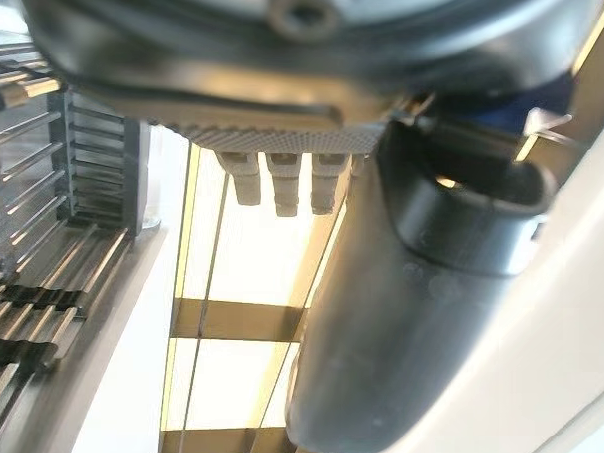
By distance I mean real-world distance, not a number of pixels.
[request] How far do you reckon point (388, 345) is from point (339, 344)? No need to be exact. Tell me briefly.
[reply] Going straight from point (388, 345) to point (339, 344) covers 1 cm.
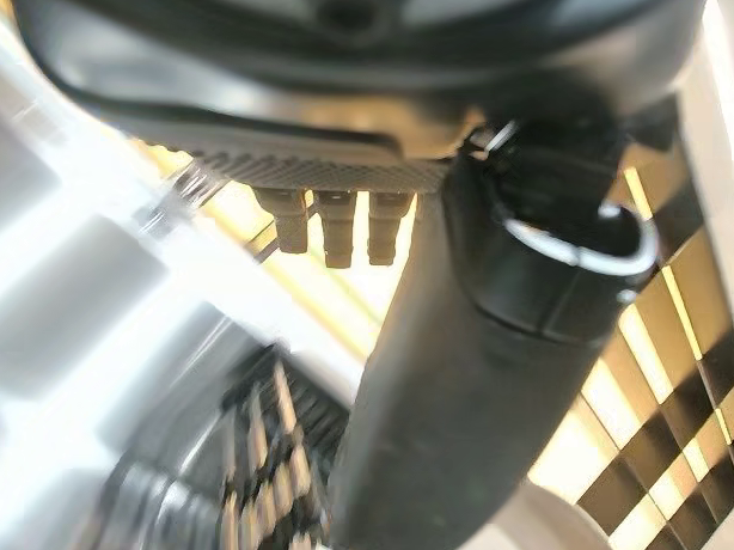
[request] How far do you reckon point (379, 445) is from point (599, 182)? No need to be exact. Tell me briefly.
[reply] Going straight from point (379, 445) to point (599, 182) covers 7 cm.
